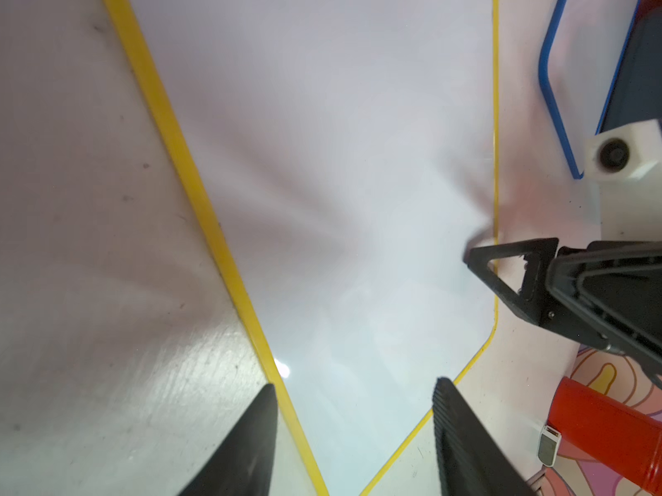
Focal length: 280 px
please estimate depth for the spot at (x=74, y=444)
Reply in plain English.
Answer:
Roughly 95 mm.
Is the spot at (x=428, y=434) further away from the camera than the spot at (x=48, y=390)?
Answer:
yep
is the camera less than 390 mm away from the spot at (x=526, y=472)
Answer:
nope
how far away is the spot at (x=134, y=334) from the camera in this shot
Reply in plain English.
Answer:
Roughly 98 mm from the viewpoint.
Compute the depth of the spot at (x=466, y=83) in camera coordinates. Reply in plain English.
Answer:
Roughly 173 mm from the viewpoint.
